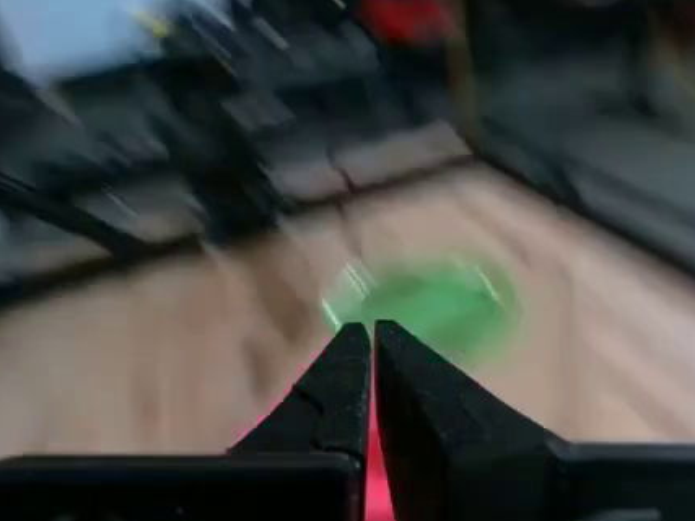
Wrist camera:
The point at 215,399 is at a depth of 44.8 cm.
Of the point at 684,171 and the point at 655,101, the more remote from the camera is the point at 655,101.
The estimated distance from the point at 684,171 to the point at 456,2 is 123.0 cm.
